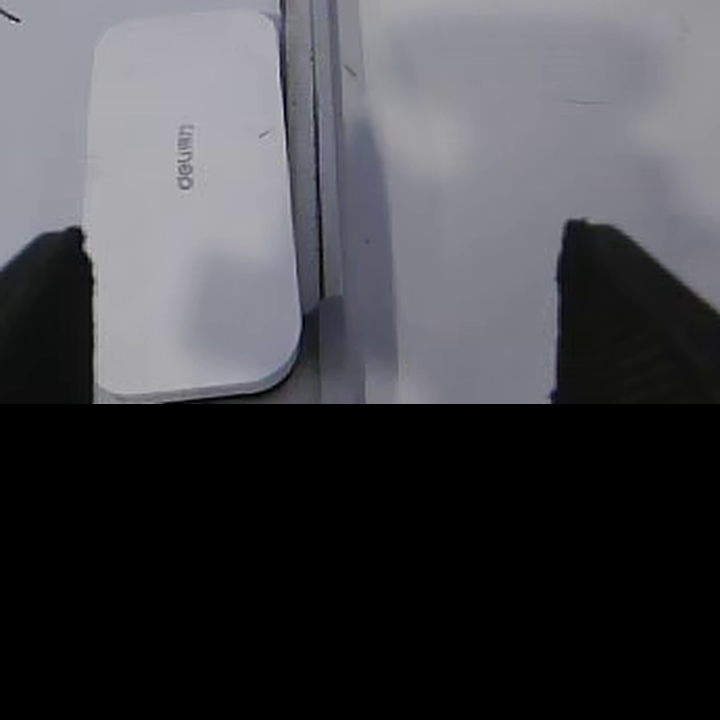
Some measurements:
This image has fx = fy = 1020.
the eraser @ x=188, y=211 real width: 60 mm
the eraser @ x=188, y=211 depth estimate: 294 mm
